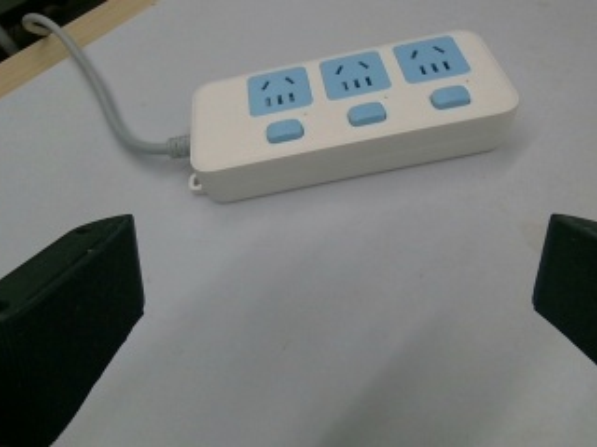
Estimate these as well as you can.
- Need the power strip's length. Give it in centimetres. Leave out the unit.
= 16.5
